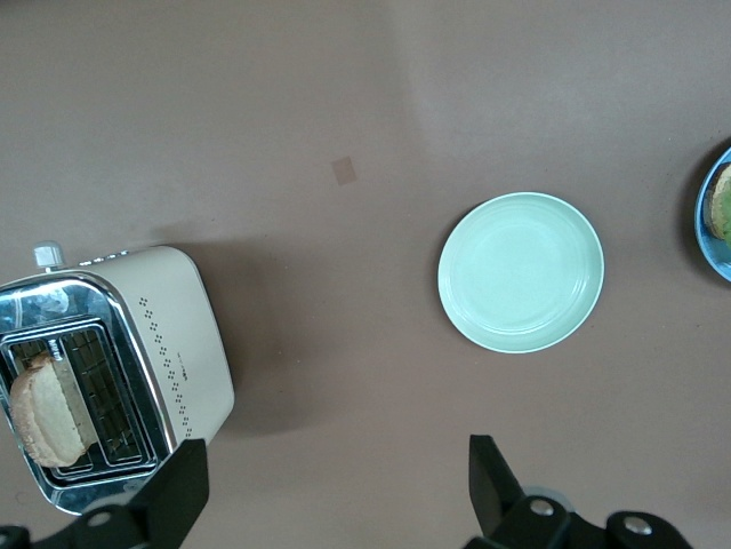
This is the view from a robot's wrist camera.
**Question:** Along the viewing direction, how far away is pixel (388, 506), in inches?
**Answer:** 25.3

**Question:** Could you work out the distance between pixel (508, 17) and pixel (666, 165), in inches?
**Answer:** 10.0

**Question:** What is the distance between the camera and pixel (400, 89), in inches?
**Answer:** 20.3

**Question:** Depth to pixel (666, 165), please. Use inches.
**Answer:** 20.6

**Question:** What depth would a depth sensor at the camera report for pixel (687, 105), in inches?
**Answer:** 20.0

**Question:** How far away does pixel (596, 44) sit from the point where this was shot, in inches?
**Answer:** 19.6

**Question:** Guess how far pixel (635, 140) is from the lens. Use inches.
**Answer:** 20.4

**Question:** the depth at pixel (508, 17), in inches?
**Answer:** 19.5

